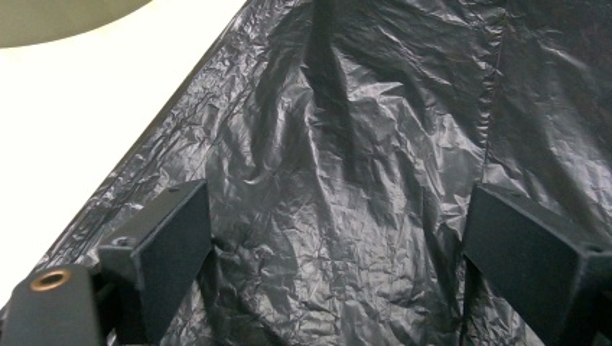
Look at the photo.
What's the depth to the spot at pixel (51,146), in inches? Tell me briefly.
Looking through the camera, the spot at pixel (51,146) is about 4.7in away.

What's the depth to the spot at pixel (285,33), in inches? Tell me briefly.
Looking through the camera, the spot at pixel (285,33) is about 5.9in away.

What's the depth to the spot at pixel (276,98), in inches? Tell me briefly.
Looking through the camera, the spot at pixel (276,98) is about 5.1in away.

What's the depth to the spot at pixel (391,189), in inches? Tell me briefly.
Looking through the camera, the spot at pixel (391,189) is about 4.4in away.

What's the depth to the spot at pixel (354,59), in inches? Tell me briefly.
Looking through the camera, the spot at pixel (354,59) is about 5.5in away.

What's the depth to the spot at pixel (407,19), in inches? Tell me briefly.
Looking through the camera, the spot at pixel (407,19) is about 6.1in away.

